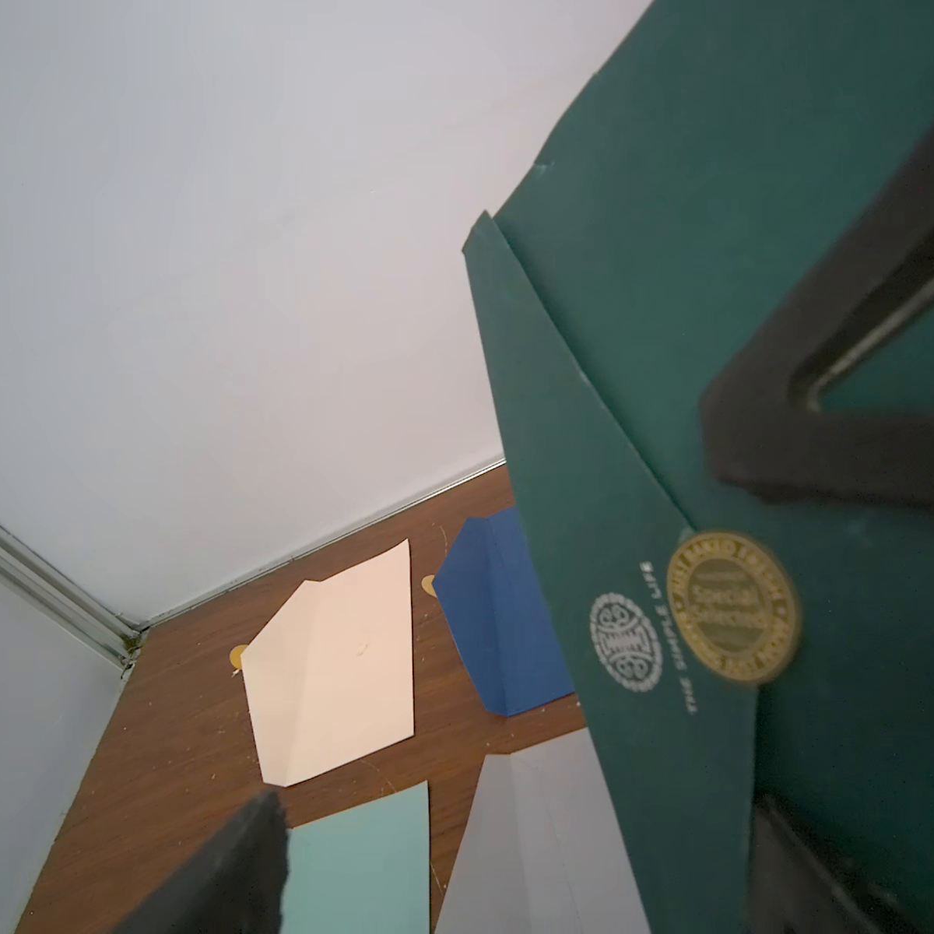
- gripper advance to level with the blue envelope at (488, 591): 31.2 cm
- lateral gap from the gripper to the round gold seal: 3.7 cm to the right
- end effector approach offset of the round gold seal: 0.8 cm
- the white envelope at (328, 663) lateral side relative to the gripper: left
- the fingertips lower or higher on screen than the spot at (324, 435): lower
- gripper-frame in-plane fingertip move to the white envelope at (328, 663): 16.2 cm to the left / 24.3 cm down
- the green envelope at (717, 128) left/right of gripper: right
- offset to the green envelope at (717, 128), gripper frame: 3.6 cm to the right / 10.2 cm up / 4.6 cm forward
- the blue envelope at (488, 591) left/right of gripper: left
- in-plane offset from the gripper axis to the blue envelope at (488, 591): 1.6 cm to the left / 17.8 cm down
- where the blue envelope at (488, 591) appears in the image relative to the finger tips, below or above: above
